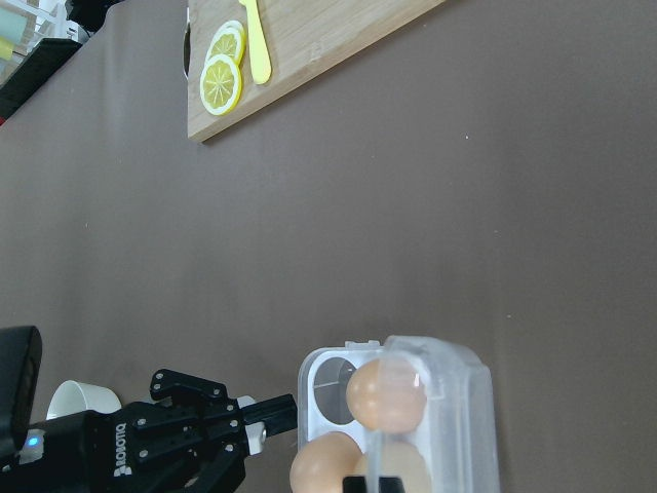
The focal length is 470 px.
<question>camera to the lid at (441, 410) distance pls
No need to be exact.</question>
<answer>approximately 9 in</answer>
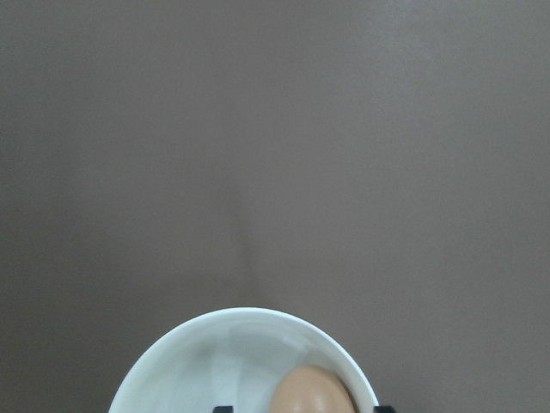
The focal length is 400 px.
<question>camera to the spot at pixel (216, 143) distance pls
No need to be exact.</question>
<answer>approximately 9 in</answer>
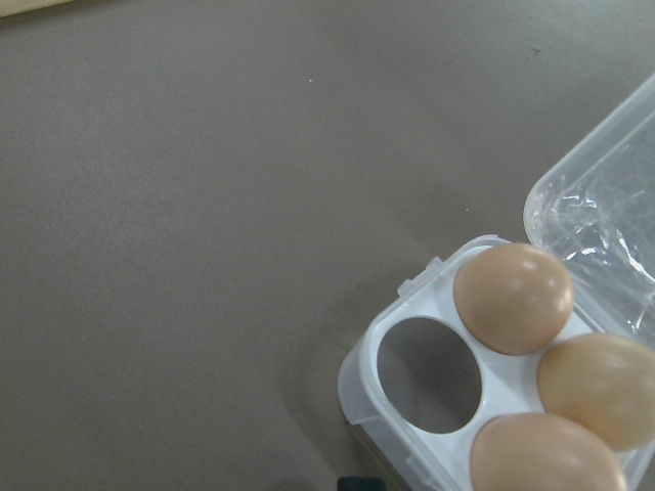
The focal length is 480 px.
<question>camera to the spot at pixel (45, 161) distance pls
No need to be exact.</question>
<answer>approximately 8 in</answer>
